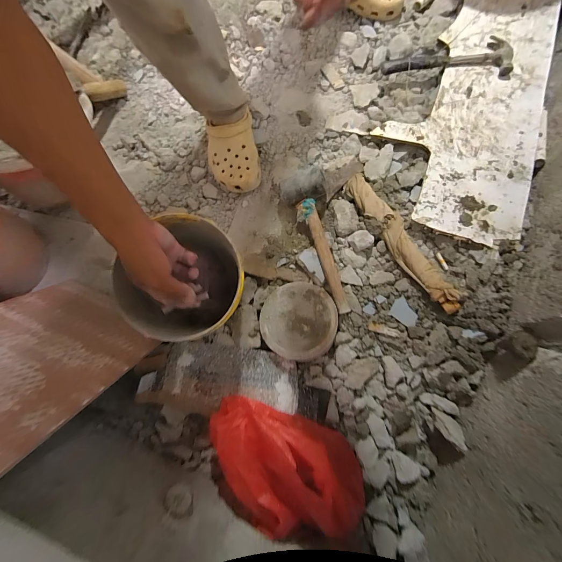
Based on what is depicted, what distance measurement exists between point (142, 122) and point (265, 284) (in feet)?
1.68

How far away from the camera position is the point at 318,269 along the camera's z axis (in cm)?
61.8

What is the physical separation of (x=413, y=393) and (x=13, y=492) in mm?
616

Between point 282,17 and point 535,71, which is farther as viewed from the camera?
point 282,17

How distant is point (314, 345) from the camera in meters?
0.57

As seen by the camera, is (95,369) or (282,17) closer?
(95,369)

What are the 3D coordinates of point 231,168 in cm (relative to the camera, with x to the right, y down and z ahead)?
(-11.0, -24.7, 66.5)

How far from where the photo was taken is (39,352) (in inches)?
17.25

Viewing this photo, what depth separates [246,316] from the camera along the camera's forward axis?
627 mm

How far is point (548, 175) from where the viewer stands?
0.58m

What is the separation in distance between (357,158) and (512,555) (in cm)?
70.5

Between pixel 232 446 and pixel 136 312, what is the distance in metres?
0.25

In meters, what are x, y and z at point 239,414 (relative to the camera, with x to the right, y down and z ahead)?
(-0.065, 0.211, 0.476)

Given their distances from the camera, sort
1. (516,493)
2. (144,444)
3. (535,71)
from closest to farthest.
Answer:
1. (516,493)
2. (144,444)
3. (535,71)

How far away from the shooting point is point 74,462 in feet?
1.51

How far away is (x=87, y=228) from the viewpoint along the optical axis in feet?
2.23

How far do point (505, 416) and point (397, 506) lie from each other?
26.4 centimetres

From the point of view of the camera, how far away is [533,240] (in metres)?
0.56

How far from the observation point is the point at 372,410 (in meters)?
0.59

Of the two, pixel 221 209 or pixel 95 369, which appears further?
pixel 221 209

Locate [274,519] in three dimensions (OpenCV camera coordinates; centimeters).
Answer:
(-0.9, 35.8, 45.3)

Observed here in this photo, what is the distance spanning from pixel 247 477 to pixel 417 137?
72.9 cm

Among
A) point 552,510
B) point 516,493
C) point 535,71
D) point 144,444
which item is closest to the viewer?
point 552,510
